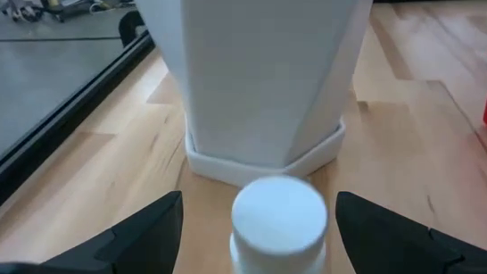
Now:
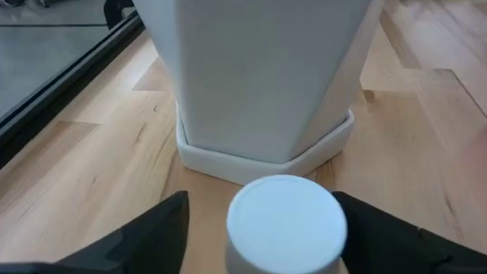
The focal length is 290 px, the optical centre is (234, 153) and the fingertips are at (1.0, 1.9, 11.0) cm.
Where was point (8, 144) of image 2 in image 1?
[37, 153]
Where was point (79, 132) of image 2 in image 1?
[98, 142]
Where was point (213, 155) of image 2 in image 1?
[218, 162]
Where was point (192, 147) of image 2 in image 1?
[199, 155]
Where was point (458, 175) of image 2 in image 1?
[442, 180]
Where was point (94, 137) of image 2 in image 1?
[112, 147]
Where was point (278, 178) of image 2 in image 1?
[272, 178]
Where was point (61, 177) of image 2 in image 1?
[83, 182]
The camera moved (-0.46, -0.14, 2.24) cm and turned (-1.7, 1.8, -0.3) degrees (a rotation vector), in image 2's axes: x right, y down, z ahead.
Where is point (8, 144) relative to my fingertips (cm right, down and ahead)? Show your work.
Same point in image 1: (37, 153)
Lens distortion: small
Corrected for the turn = (37, 153) rotated by (1.7, -1.8, 0.3) degrees = (23, 143)
Shift in x = 23 - 8 = 15 px
Pixels from centre = 23 - 234 = -211 px
Depth = (focal length * move right - pixels from centre * move ahead) / shift = (290 * (-0.46) - (-211) * 2.24) / 15 = (-133.4 - (-472.64)) / 15 = 339.24 / 15 = 22.6 cm
Right of the camera ≈ -17.9 cm
Down from the camera ≈ -0.8 cm
Offset = (right, down, depth) - fingertips = (-17.9, -0.8, 22.6) - (1.0, 1.9, 11.0) = (-18.9, -2.7, 11.6) cm
If I closed now, would that point be between the fingertips? no
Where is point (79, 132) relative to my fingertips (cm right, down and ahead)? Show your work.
Same point in image 1: (98, 142)
Lens distortion: small
Corrected for the turn = (98, 142) rotated by (1.7, -1.8, 0.3) degrees = (87, 132)
Shift in x = 87 - 79 = 8 px, too small to triangulate
Depth by eye ≈ 24.7 cm
Right of the camera = (x - centre x) * depth / focal length = (79 - 234) * 24.7 / 290 = -13.2 cm
Down from the camera = (y - centre y) * depth / focal length = (132 - 153) * 24.7 / 290 = -1.8 cm
Offset = (right, down, depth) - fingertips = (-13.2, -1.8, 24.7) - (1.0, 1.9, 11.0) = (-14.2, -3.7, 13.7) cm
If I closed now, would that point be between the fingertips? no
